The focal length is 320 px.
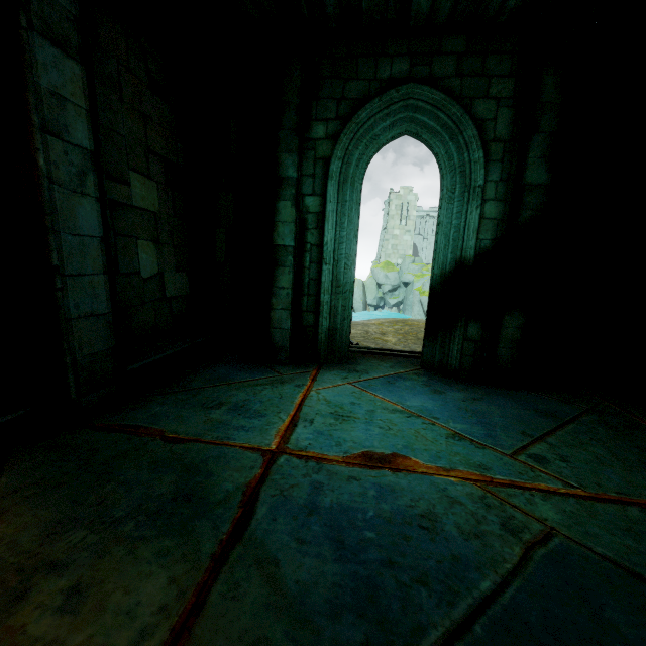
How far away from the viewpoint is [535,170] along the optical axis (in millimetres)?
4609

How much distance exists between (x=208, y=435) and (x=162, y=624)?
5.52 feet

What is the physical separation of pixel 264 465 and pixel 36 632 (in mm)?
1487

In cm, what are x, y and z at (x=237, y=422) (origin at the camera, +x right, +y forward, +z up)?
(-89, 337, -104)

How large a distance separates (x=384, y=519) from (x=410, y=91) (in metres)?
5.45

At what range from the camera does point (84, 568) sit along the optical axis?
171 cm

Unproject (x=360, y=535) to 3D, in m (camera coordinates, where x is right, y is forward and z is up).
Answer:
(0.24, 2.03, -1.33)

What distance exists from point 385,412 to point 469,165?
151 inches

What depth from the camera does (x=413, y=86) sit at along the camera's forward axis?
4.71 metres

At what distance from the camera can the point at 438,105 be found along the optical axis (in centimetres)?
476

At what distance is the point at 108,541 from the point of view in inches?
73.8

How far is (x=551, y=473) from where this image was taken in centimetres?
281

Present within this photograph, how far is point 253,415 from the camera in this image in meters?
3.55

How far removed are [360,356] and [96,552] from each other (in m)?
4.90

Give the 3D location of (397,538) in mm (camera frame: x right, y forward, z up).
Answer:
(465, 2025, -1351)

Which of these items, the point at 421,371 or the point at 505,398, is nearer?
the point at 505,398

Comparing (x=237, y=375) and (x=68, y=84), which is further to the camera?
(x=237, y=375)

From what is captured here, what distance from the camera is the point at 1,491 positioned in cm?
221

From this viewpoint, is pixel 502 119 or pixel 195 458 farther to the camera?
pixel 502 119

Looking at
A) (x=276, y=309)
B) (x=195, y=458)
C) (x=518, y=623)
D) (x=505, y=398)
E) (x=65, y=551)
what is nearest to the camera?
(x=518, y=623)

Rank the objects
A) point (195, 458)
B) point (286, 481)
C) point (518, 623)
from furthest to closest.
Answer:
1. point (195, 458)
2. point (286, 481)
3. point (518, 623)

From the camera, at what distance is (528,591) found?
173 cm

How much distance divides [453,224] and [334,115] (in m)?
2.49
